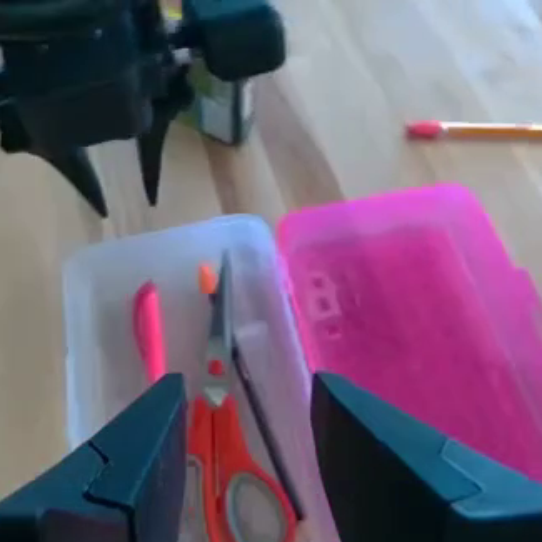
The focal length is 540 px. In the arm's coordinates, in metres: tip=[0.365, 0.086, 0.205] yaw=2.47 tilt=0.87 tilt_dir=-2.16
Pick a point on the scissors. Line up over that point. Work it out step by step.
Scissors: at (237, 507)
Spot straight below the gripper: (261, 521)
Gap right in the picture: about -0.012 m
Gap up in the picture: about 0.007 m
Picture right, in the arm's axes = (cos(yaw), sin(yaw)) = (cos(2.47), sin(2.47)) = (-0.783, 0.622)
Picture up, in the arm's axes = (-sin(yaw), cos(yaw)) = (-0.622, -0.783)
Move = gap right * picture right + gap up * picture up = -0.012 * (-0.783, 0.622) + 0.007 * (-0.622, -0.783) = (0.005, -0.013) m
Target = tip + move = (0.365, 0.086) + (0.005, -0.013) = (0.370, 0.073) m
Distance to move = sqrt(0.005^2 + (-0.013)^2) = 0.014 m
Lined up to begin with (within 0.02 m)? 0.014 < 0.02, so yes
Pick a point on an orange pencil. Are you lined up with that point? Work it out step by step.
Orange pencil: at (422, 130)
Spot straight below the gripper: (261, 521)
Gap right in the picture: about 0.134 m
Gap up in the picture: about 0.273 m
Picture right, in the arm's axes = (cos(yaw), sin(yaw)) = (cos(2.47), sin(2.47)) = (-0.783, 0.622)
Picture up, in the arm's axes = (-sin(yaw), cos(yaw)) = (-0.622, -0.783)
Move = gap right * picture right + gap up * picture up = 0.134 * (-0.783, 0.622) + 0.273 * (-0.622, -0.783) = (-0.275, -0.130) m
Target = tip + move = (0.365, 0.086) + (-0.275, -0.130) = (0.090, -0.044) m
Distance to move = sqrt((-0.275)^2 + (-0.130)^2) = 0.304 m
Lined up (within 0.02 m)? 0.304 >= 0.02, so no
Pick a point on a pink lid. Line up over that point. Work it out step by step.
Pink lid: at (422, 317)
Spot straight below the gripper: (261, 521)
Gap right in the picture: about 0.107 m
Gap up in the picture: about 0.119 m
Picture right, in the arm's axes = (cos(yaw), sin(yaw)) = (cos(2.47), sin(2.47)) = (-0.783, 0.622)
Picture up, in the arm's axes = (-sin(yaw), cos(yaw)) = (-0.622, -0.783)
Move = gap right * picture right + gap up * picture up = 0.107 * (-0.783, 0.622) + 0.119 * (-0.622, -0.783) = (-0.158, -0.027) m
Target = tip + move = (0.365, 0.086) + (-0.158, -0.027) = (0.207, 0.059) m
Distance to move = sqrt((-0.158)^2 + (-0.027)^2) = 0.160 m
Lined up to begin with (within 0.02 m)? 0.160 >= 0.02, so no
